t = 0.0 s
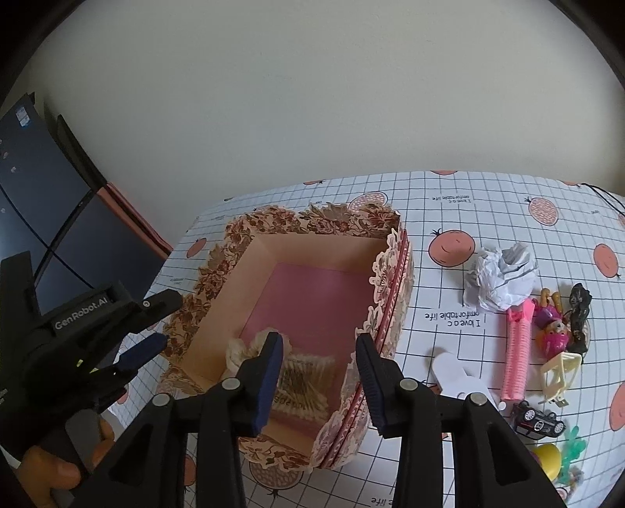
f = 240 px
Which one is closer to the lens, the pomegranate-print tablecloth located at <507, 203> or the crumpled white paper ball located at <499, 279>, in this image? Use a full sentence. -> Between the pomegranate-print tablecloth located at <507, 203> and the crumpled white paper ball located at <499, 279>, the one more in the foreground is the crumpled white paper ball.
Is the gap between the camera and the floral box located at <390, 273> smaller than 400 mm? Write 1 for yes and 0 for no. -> 1
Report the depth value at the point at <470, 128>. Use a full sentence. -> The depth of the point at <470, 128> is 317 mm.
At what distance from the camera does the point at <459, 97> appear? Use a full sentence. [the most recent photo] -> Looking through the camera, the point at <459, 97> is about 280 mm away.
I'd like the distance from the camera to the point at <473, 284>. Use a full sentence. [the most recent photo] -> The depth of the point at <473, 284> is 252 mm.
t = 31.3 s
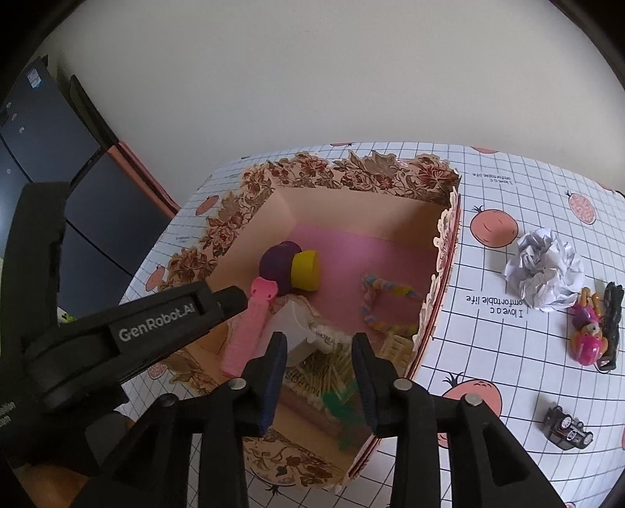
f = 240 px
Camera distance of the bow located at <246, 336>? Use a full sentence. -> The distance between the lens and the bow located at <246, 336> is 211 mm.
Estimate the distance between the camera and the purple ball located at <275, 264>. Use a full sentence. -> The camera is separated from the purple ball located at <275, 264> by 246 mm.
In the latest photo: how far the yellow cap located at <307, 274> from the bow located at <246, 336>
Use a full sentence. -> distance from the yellow cap located at <307, 274> to the bow located at <246, 336> is roughly 86 mm
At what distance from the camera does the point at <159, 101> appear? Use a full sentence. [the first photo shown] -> Looking through the camera, the point at <159, 101> is about 435 mm away.
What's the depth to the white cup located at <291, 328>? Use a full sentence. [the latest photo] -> From the lens, the white cup located at <291, 328> is about 204 mm away.
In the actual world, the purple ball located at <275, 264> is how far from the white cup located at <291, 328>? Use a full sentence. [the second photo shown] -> The vector from the purple ball located at <275, 264> to the white cup located at <291, 328> has a length of 74 mm.
